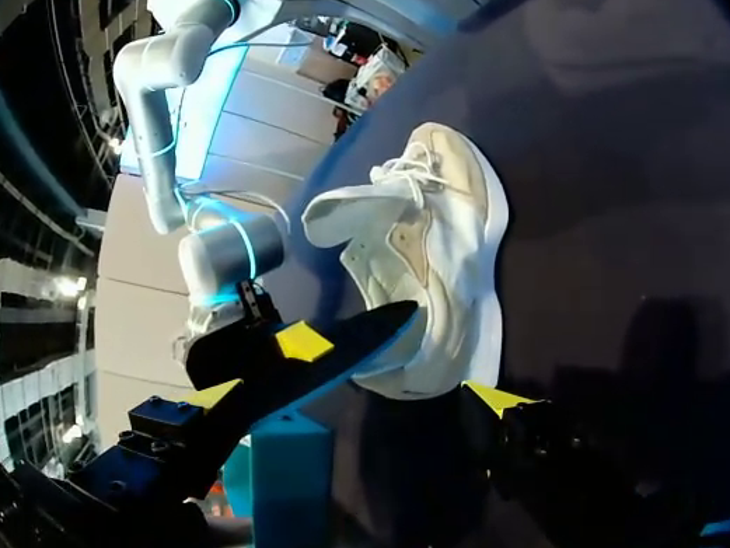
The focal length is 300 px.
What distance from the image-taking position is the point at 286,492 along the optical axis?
37.1 cm

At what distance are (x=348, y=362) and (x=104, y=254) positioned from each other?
2.402 metres

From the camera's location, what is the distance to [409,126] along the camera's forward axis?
0.425 m

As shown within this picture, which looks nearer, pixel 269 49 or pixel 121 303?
pixel 121 303

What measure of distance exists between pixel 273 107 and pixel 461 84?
2599 mm

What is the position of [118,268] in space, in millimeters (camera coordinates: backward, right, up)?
(-1660, -1849, 44)

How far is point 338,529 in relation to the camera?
36.1 cm

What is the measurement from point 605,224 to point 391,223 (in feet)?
0.574

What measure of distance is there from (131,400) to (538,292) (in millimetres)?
2762

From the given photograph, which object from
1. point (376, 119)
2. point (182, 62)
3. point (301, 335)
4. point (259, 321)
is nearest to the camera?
point (301, 335)

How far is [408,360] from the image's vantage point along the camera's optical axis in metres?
0.197

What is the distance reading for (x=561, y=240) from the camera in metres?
0.203

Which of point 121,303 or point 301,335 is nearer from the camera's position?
point 301,335

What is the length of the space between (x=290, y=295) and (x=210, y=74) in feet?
5.740

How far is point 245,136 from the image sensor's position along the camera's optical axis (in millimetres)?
2232

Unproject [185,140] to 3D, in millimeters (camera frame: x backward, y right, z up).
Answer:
(-1595, -1207, 909)

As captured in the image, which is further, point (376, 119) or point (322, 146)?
point (322, 146)

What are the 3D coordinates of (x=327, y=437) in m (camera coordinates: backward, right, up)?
(-0.436, -0.061, -0.272)

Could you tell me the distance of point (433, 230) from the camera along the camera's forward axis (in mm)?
218

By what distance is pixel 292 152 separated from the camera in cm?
247.2

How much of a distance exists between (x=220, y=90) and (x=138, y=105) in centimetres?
154.4

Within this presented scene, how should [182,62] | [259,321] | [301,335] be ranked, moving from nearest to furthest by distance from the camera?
1. [301,335]
2. [259,321]
3. [182,62]

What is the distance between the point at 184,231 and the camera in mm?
1933
